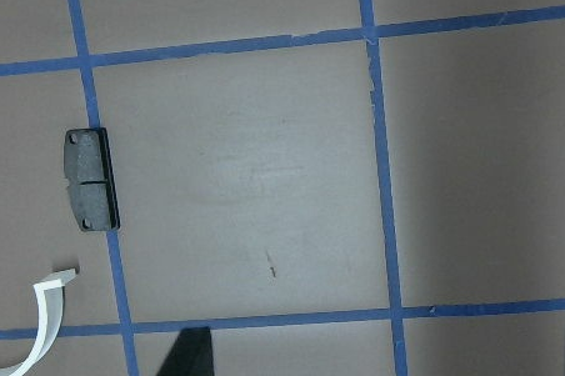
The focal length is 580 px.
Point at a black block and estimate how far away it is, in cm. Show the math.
Pixel: (91, 180)
Edge pixels: (81, 129), (97, 231)
Size in the image = √((97 - 81)² + (231 - 129)²) = 103 px
Physical size ≈ 8.9 cm
Depth = focal length · physical size / size in the image = 580 · 8.9 / 103 = 50.1 cm
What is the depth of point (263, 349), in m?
0.510
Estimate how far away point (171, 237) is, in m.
0.501
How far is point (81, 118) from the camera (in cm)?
49.2
